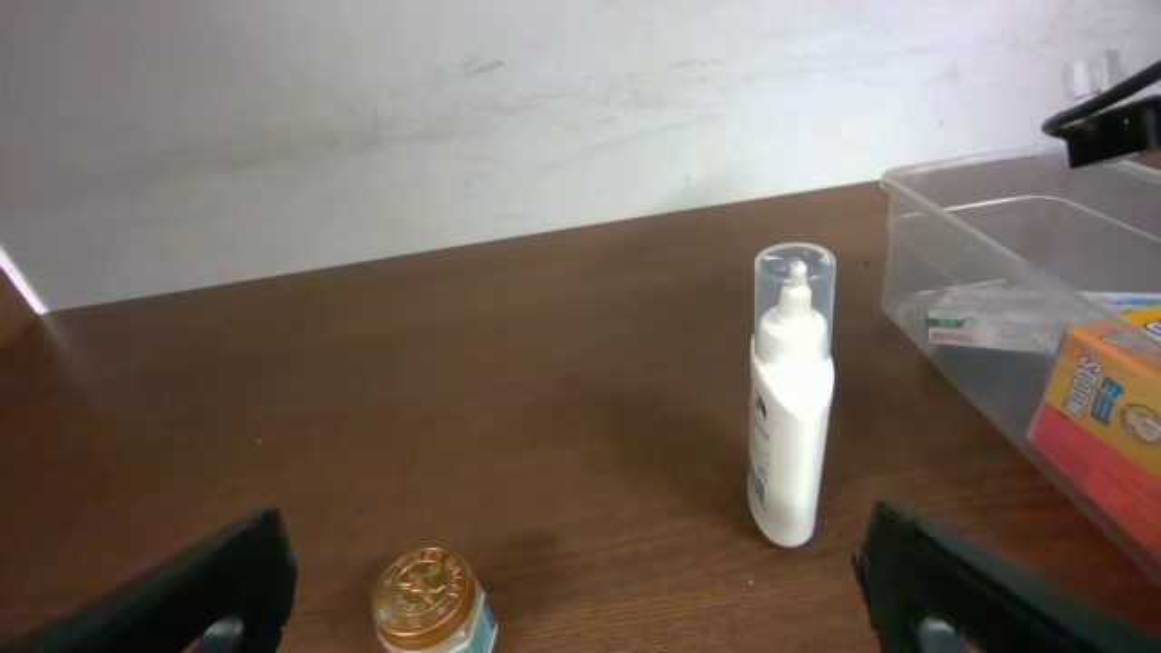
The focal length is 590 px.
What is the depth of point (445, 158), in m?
0.582
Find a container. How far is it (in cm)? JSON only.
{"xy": [1025, 233], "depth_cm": 40.7}
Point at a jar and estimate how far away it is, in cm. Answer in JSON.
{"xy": [429, 606], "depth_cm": 21.8}
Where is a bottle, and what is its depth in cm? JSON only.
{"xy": [791, 369], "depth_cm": 22.5}
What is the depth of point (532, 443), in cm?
36.0
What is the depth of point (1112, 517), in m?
0.256
